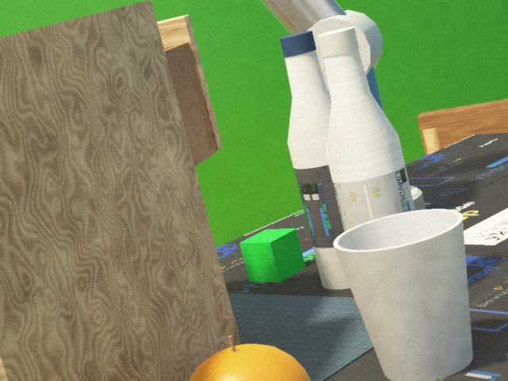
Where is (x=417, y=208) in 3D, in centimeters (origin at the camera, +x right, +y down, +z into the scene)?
(16.8, 1.8, 114.8)

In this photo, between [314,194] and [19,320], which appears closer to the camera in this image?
[19,320]

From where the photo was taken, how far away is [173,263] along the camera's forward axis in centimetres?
76.0

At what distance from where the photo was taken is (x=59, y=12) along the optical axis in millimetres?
3971

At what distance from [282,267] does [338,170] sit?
22.5cm

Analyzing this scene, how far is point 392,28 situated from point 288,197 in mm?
772

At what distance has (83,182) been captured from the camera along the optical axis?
659mm

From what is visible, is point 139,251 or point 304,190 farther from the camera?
point 304,190

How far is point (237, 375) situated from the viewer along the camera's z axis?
2.130 feet

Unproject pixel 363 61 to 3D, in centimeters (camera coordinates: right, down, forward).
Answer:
(10.9, -12.8, 110.5)

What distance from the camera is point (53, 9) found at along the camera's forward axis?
13.005 ft

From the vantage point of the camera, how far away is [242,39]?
4165 mm

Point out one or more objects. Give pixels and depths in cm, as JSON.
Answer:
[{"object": "cup", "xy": [412, 291], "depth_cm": 73.3}]

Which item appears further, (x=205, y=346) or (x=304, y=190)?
(x=304, y=190)

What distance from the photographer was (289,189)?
14.057 feet

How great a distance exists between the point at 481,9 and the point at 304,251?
3441mm

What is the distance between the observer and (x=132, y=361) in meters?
0.678

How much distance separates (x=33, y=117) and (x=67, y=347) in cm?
12.8
